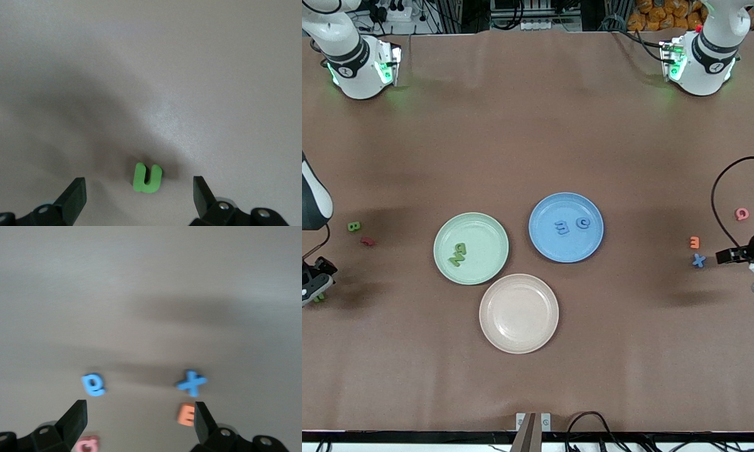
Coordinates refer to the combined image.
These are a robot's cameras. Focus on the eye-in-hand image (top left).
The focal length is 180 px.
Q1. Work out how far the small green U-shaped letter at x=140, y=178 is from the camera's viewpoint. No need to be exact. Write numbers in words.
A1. Sixteen centimetres.

